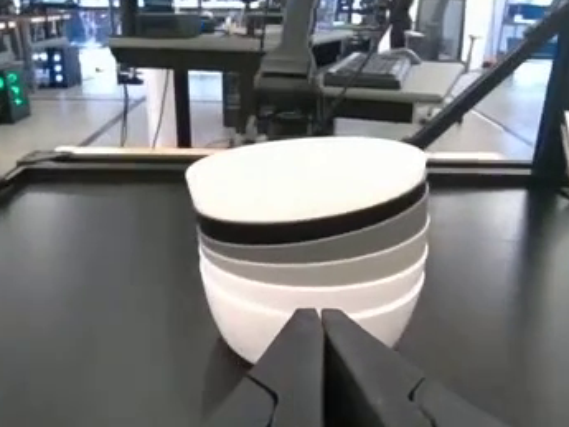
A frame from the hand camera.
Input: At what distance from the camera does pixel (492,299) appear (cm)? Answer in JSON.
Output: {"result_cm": 45.0}
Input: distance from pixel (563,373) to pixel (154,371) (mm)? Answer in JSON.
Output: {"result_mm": 278}
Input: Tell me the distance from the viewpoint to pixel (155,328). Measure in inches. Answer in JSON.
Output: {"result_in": 15.7}
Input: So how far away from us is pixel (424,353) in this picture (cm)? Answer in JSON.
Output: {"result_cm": 37.7}
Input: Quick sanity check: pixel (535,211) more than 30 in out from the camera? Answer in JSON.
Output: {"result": false}
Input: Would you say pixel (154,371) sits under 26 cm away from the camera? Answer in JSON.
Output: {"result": false}
